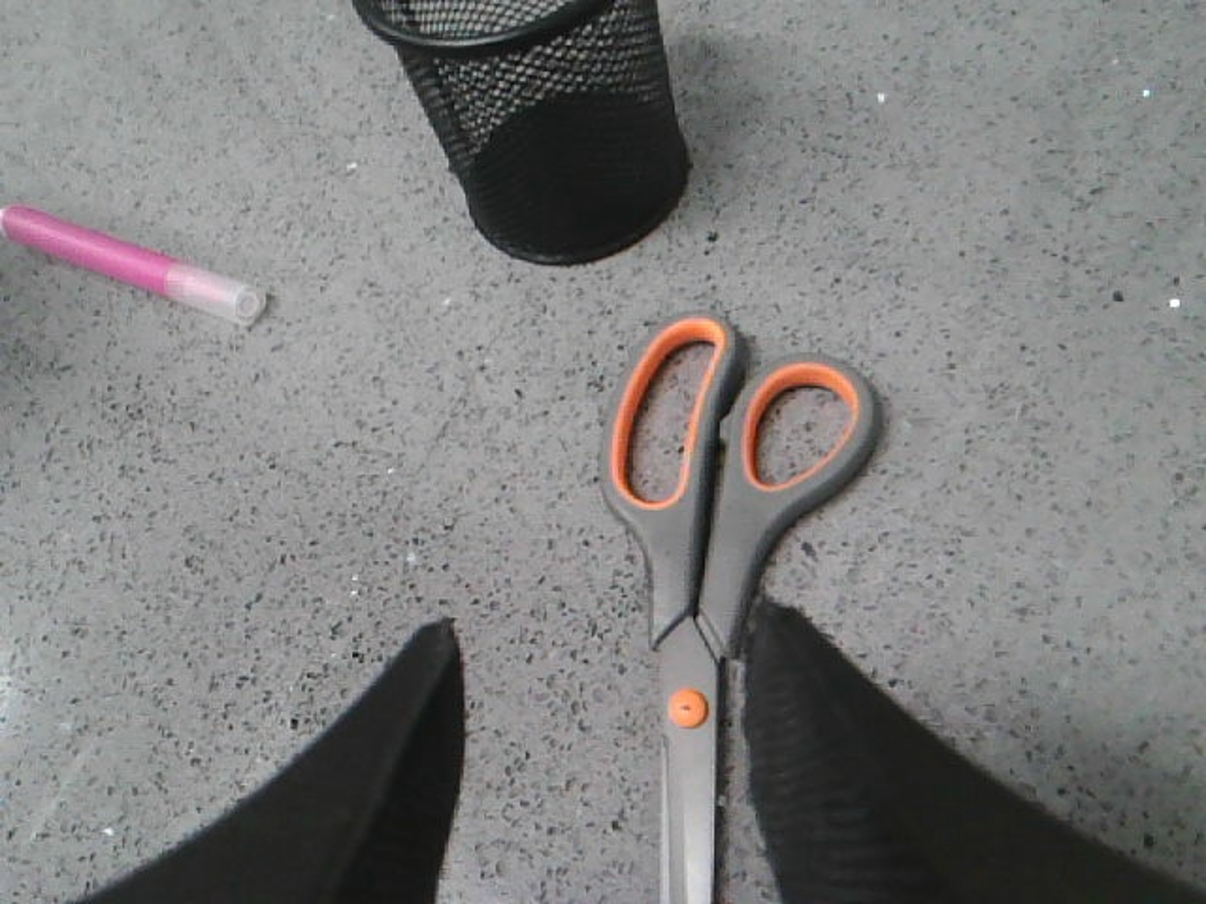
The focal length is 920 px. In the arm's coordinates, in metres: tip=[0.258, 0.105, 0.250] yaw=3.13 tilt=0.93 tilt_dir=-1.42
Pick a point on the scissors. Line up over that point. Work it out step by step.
Scissors: pixel (709, 535)
Going straight down, the gripper lands at: (731, 836)
Error right in the image ~ 0.003 m
Error up in the image ~ 0.077 m
Image right, in the arm's axes = (cos(yaw), sin(yaw)) = (cos(3.13), sin(3.13)) = (-1.000, 0.012)
Image up, in the arm's axes = (-sin(yaw), cos(yaw)) = (-0.012, -1.000)
Move = error right * image right + error up * image up = 0.003 * (-1.000, 0.012) + 0.077 * (-0.012, -1.000) = (-0.004, -0.077) m
Target = tip + move = (0.258, 0.105) + (-0.004, -0.077) = (0.254, 0.028) m
Length of the move = sqrt((-0.004)**2 + (-0.077)**2) = 0.077 m
Lined up before moving (within 0.02 m)? 0.077 >= 0.02, so no
